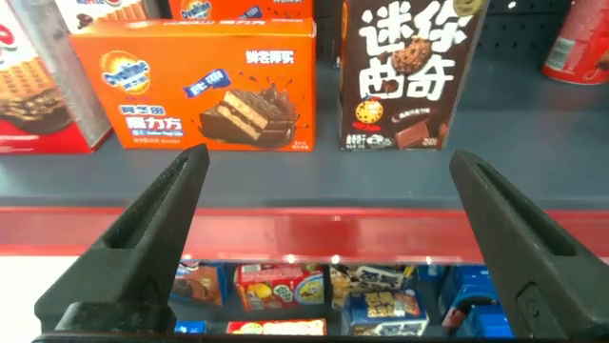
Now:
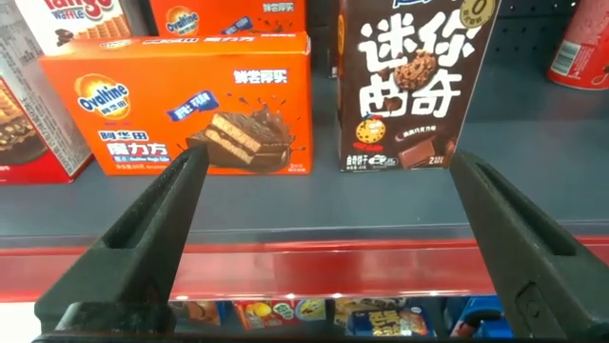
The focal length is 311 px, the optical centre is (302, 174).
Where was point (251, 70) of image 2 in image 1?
[261, 50]
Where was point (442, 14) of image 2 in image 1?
[436, 3]
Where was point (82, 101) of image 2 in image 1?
[106, 76]
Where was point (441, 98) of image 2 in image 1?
[434, 82]
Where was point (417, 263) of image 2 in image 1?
[411, 231]
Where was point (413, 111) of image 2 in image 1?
[408, 94]
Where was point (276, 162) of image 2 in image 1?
[281, 139]
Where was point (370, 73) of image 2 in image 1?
[370, 57]
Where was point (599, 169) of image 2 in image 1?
[582, 155]
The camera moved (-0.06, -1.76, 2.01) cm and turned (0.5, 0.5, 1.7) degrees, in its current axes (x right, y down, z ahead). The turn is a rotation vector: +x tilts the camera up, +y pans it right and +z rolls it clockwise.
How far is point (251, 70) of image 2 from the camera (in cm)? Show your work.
In image 1: (261, 50)
Lens distortion: small
With the camera's turn undone = (261, 50) rotated by (-0.5, -0.5, -1.7) degrees = (255, 54)
Disparity in y = 54 - 70 = -16 px
Pixels from centre = 54 - 174 = -120 px
Depth = (focal length * move down - pixels from centre * move ahead) / disparity = (311 * (-1.76) - (-120) * 2.01) / (-16) = (-547.36 - (-241.2)) / (-16) = -306.16 / (-16) = 19.1 cm
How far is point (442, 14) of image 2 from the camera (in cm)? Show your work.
In image 1: (436, 3)
Lens distortion: small
With the camera's turn undone = (436, 3) rotated by (-0.5, -0.5, -1.7) degrees = (427, 3)
Disparity in x = 427 - 442 = -15 px
Pixels from centre = 427 - 302 = 125 px
Depth = (focal length * move right - pixels from centre * move ahead) / disparity = (311 * (-0.06) - 125 * 2.01) / (-15) = (-18.66 - 251.25) / (-15) = -269.91 / (-15) = 18.0 cm
